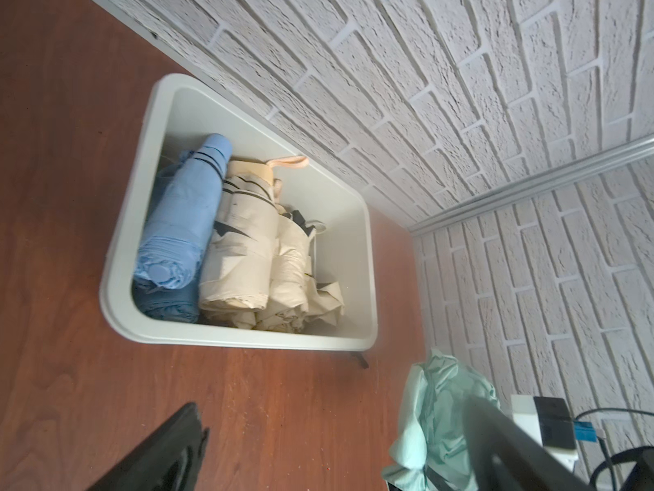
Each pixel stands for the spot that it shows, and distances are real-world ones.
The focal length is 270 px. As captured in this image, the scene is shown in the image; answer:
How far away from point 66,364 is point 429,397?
1.138ft

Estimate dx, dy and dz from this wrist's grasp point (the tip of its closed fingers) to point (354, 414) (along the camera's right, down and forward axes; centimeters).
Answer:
(4.7, 23.5, 39.7)

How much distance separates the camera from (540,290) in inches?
25.63

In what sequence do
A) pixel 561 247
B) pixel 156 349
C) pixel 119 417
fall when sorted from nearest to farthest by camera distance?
pixel 119 417, pixel 156 349, pixel 561 247

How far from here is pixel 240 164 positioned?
323mm

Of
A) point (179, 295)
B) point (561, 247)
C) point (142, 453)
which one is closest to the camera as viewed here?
point (142, 453)

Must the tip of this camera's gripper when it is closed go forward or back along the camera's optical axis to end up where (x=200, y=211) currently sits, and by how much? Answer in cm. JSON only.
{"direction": "forward", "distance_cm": 14.4}

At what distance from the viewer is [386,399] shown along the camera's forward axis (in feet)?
1.86

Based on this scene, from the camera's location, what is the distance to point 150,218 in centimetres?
21.9

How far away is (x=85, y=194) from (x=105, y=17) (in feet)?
0.77

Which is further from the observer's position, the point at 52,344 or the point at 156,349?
the point at 156,349

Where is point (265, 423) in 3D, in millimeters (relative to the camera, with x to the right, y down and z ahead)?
(-83, 225, 370)

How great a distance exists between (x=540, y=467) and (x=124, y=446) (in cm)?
34.5

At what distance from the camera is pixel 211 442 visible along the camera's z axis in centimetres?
31.8

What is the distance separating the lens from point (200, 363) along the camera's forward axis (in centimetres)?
33.4

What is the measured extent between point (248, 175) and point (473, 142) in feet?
1.80

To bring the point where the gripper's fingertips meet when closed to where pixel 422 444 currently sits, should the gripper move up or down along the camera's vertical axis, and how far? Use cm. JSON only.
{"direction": "down", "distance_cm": 12.7}

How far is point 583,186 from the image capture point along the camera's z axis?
644 mm

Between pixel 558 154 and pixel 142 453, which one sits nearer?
pixel 142 453

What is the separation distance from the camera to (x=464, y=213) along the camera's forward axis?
827 millimetres

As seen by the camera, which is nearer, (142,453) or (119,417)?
(142,453)

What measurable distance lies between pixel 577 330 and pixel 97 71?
0.94m

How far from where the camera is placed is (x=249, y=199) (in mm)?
286

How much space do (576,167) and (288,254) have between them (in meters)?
0.75

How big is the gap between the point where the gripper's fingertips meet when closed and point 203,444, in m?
0.05

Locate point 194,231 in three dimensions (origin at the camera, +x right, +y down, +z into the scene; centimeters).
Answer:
(-10.6, -1.0, 22.7)

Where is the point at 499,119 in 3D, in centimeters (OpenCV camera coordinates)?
(36.3, -24.7, 56.9)
